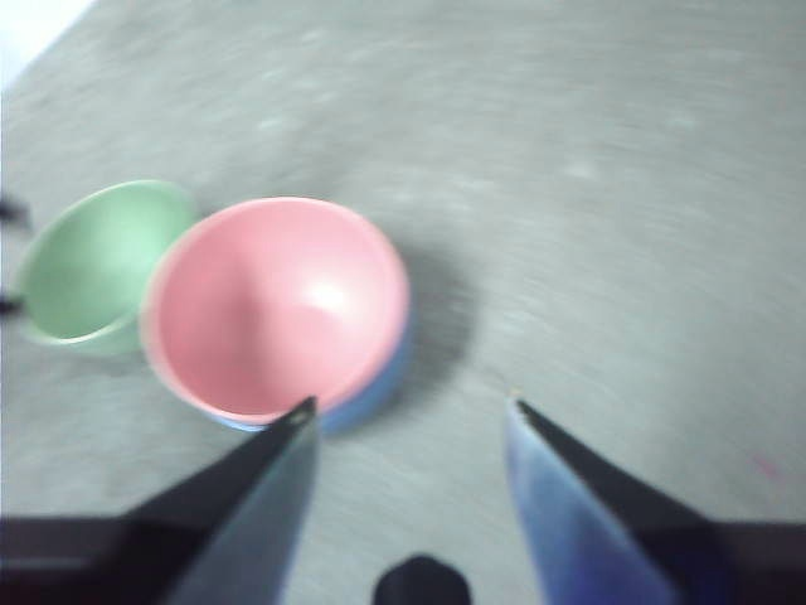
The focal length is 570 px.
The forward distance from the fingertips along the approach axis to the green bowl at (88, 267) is 33.9 centimeters.
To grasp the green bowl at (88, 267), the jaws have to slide left.
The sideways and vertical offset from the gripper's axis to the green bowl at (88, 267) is 26.9 centimeters left and 7.4 centimeters down.
